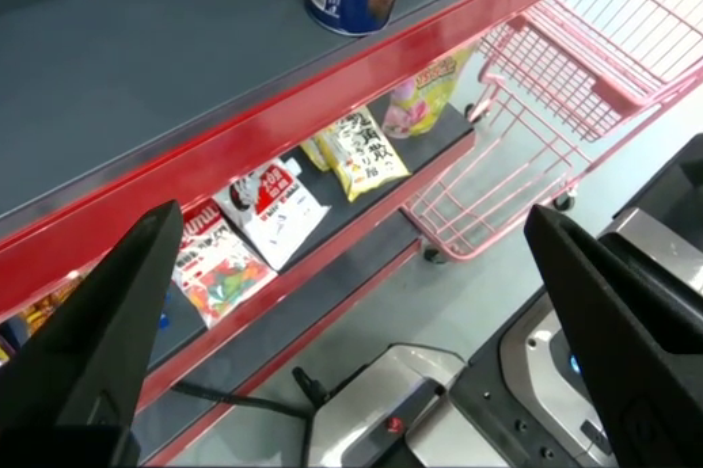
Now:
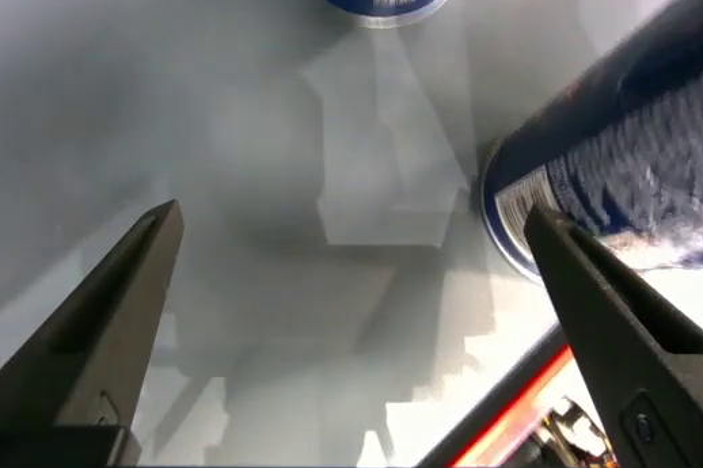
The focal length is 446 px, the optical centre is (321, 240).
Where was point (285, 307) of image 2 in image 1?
[229, 10]
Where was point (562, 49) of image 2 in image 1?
out of view
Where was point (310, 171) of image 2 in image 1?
out of view
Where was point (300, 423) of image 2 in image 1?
[231, 49]
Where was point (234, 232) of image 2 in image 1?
out of view
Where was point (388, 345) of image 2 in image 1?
[280, 29]
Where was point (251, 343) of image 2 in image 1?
[210, 19]
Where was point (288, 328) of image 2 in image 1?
[230, 17]
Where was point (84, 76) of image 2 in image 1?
out of view
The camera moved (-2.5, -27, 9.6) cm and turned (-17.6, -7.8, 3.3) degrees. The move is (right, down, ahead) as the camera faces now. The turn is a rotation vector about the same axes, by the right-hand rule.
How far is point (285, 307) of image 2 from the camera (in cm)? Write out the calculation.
Same point in image 1: (229, 10)
Lens distortion: small
Without the rotation = (229, 10) rotated by (17.6, 7.8, -3.3) degrees = (256, -189)
Disparity in y = -189 - 307 = -496 px
Pixels from centre = -189 - 240 = -429 px
Depth = (focal length * move down - pixels from centre * move ahead) / disparity = (446 * (-27) - (-429) * 9.6) / (-496) = (-12042 - (-4118.4)) / (-496) = -7923.6 / (-496) = 16.0 cm
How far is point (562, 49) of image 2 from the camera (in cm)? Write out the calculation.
Same point in image 1: out of view, so can't triangulate
Depth ≈ 17.3 cm
